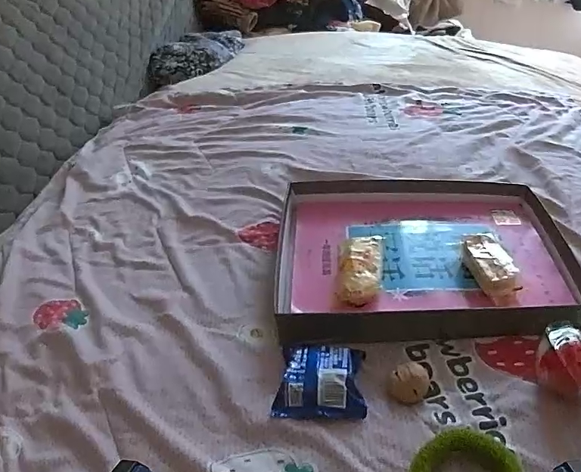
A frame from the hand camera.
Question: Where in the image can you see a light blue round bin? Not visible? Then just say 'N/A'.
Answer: N/A

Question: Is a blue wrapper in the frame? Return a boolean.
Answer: True

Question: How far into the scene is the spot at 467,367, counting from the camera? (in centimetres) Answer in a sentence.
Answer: It's about 36.9 cm away.

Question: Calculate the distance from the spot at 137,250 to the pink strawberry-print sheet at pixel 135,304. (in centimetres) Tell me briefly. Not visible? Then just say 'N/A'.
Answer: About 10.1 cm.

